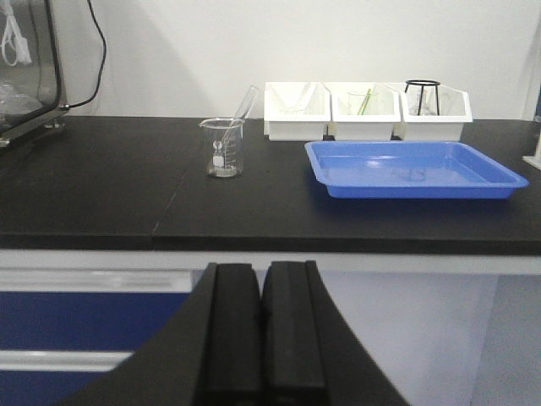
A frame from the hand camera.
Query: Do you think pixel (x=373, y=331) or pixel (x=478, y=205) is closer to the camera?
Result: pixel (x=478, y=205)
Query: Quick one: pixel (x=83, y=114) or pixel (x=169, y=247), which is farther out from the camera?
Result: pixel (x=83, y=114)
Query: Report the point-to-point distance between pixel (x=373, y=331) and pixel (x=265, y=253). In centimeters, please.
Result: around 62.7cm
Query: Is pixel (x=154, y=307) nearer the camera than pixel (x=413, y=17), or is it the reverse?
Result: pixel (x=154, y=307)
